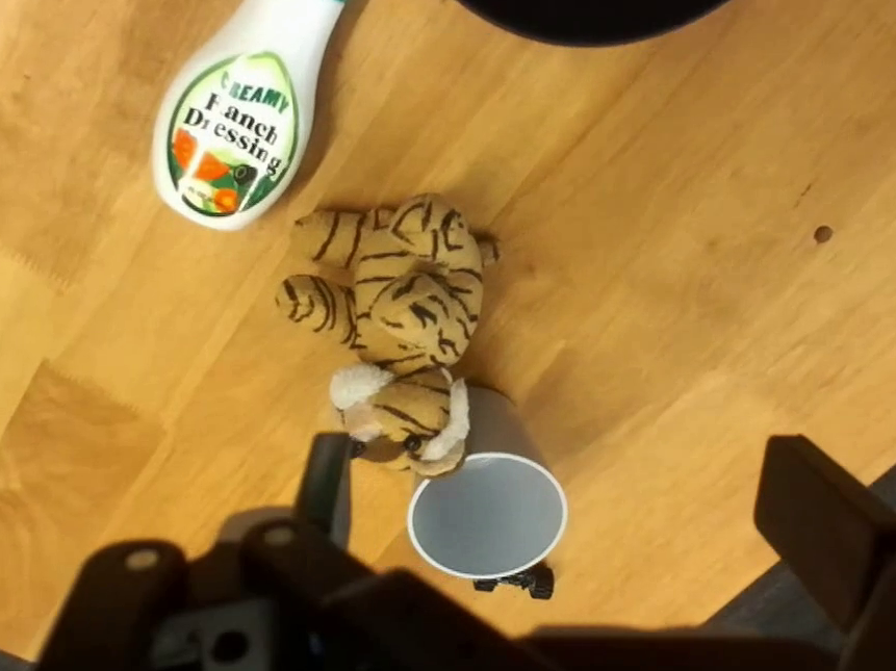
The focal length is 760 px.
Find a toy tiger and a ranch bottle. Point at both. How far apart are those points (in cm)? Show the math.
Toy tiger: at (404, 315), depth ≈ 29.3 cm
Ranch bottle: at (237, 105), depth ≈ 31.4 cm
Difference in the image plane ≈ 11.2 cm
Depth difference = 31.4 - 29.3 = 2.1 cm
Total distance = sqrt(difference in the image plane^2 + depth difference^2) = sqrt(11.2^2 + 2.1^2) = 11.4 cm
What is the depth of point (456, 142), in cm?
36.4
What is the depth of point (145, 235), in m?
0.383
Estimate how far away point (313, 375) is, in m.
0.425
